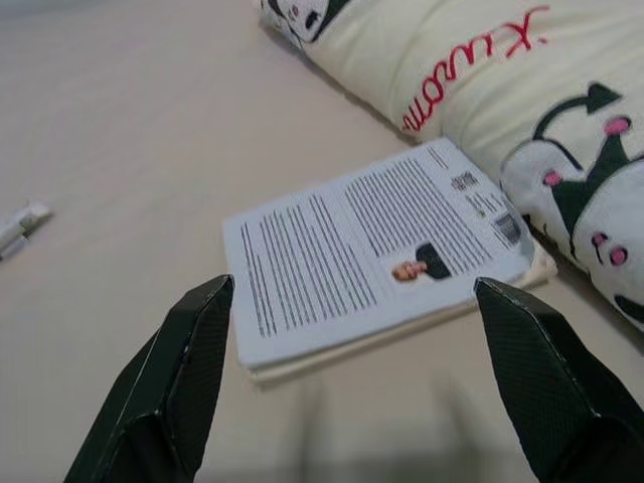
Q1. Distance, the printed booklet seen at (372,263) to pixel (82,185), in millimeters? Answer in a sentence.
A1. The distance of the printed booklet seen at (372,263) from pixel (82,185) is about 337 millimeters.

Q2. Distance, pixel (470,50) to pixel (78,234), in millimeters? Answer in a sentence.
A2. The distance of pixel (470,50) from pixel (78,234) is about 375 millimeters.

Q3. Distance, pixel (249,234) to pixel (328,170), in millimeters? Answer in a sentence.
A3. The distance of pixel (249,234) from pixel (328,170) is about 101 millimeters.

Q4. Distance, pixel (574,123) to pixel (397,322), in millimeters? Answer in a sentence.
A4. The distance of pixel (574,123) from pixel (397,322) is about 161 millimeters.

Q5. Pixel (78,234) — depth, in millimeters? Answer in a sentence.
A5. The distance from the camera to pixel (78,234) is 383 millimeters.

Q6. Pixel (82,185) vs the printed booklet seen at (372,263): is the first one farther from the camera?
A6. yes

